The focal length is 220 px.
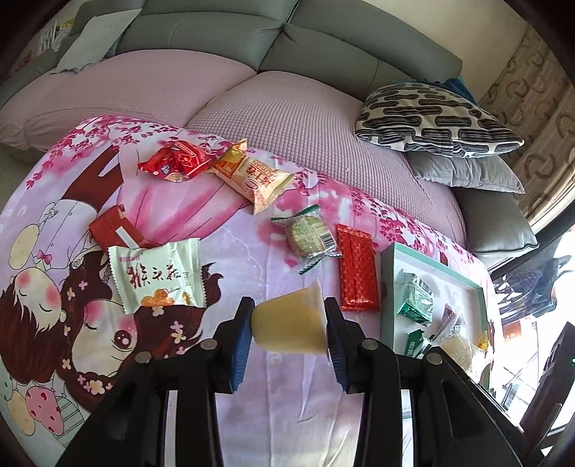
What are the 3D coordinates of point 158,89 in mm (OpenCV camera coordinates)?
(-309, -382, 364)

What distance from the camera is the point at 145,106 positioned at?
326 millimetres

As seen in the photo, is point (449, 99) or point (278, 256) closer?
point (278, 256)

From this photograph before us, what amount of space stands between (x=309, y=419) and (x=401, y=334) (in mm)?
158

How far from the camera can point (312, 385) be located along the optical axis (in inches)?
7.38

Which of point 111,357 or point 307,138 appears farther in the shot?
point 307,138

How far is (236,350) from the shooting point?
0.076 m

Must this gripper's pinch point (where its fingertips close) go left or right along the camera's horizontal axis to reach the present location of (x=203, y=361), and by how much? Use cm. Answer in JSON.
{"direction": "left", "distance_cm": 2.9}

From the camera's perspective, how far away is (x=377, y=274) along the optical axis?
0.923ft

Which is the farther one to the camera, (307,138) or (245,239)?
(307,138)

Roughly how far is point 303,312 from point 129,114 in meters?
0.492

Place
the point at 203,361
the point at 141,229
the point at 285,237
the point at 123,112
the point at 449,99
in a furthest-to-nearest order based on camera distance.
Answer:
1. the point at 449,99
2. the point at 123,112
3. the point at 285,237
4. the point at 141,229
5. the point at 203,361

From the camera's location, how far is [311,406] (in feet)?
0.577

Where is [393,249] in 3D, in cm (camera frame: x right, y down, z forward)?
(14.3, 0.3, 27.2)

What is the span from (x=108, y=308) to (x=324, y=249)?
24.3 centimetres

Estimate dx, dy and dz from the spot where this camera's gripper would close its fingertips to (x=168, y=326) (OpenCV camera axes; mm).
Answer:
(-109, 39, 44)

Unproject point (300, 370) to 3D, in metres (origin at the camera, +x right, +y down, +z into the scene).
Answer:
(0.014, 0.121, 0.192)

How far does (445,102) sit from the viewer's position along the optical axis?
13.07 inches

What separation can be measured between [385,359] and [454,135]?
50.6 cm

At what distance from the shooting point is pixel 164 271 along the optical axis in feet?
0.570

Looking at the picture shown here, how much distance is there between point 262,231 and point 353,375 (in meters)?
0.208

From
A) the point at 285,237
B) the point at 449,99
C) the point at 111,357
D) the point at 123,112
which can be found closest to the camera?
the point at 111,357

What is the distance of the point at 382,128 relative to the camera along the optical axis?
41.0 cm

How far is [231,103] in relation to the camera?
1.260 ft

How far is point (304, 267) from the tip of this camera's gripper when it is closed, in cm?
12.2

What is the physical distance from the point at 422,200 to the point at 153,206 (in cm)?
50.4

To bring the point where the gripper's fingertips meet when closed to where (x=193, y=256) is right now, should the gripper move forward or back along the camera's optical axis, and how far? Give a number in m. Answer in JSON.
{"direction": "forward", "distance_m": 0.060}
